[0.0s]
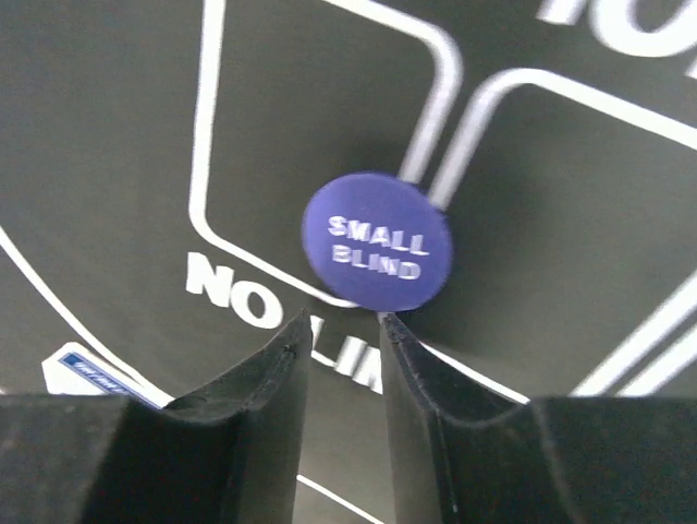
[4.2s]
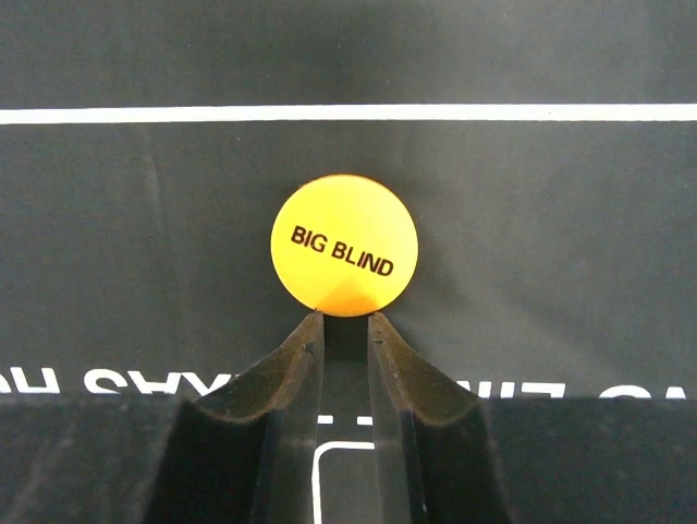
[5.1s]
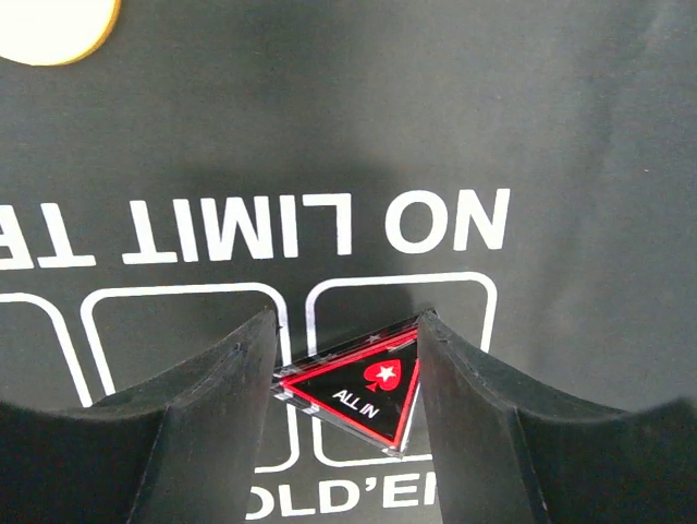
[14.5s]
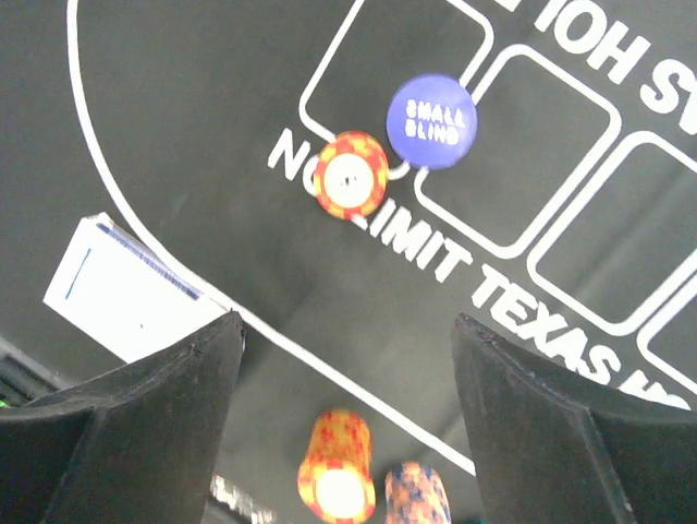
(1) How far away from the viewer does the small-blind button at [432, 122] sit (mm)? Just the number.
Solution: 229
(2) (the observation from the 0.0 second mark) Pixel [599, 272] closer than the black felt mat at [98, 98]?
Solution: Yes.
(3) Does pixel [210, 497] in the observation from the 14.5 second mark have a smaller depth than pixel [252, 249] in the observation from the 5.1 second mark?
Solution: No.
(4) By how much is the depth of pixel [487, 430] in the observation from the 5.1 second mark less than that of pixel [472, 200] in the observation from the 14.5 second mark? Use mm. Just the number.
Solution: 164
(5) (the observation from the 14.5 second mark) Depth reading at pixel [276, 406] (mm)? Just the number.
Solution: 297
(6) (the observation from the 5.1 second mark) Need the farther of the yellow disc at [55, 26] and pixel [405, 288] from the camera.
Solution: pixel [405, 288]
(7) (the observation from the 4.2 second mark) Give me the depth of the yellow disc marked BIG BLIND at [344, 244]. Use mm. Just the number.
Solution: 133
